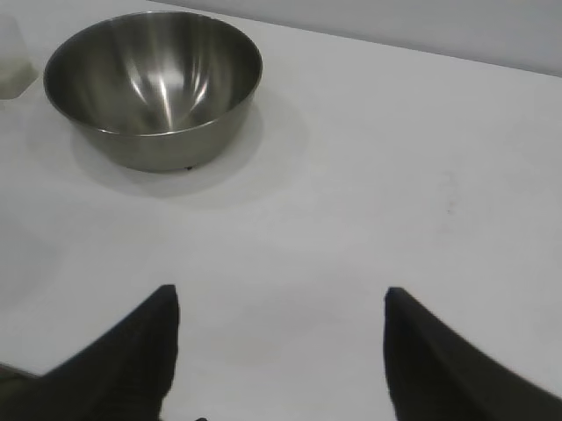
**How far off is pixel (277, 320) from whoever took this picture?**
36.5 centimetres

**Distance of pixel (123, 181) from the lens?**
46.2 centimetres

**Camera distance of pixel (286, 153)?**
49.9 centimetres

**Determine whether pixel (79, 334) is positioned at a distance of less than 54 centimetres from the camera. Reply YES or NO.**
YES

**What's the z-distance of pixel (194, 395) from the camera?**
32.6 centimetres

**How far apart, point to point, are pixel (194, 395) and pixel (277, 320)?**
8.3 centimetres

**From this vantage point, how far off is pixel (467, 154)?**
50.4 centimetres

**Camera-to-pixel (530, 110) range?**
56.2 centimetres

